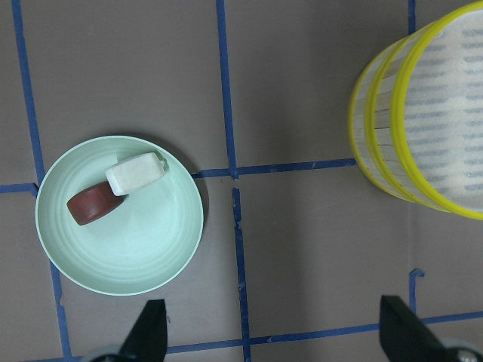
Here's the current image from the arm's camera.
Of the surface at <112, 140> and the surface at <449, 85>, the surface at <449, 85> is higher.
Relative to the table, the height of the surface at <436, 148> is 4 inches.
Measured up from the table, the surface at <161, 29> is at 0 inches.
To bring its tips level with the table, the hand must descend 12 inches.
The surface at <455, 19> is 4 inches above the table.
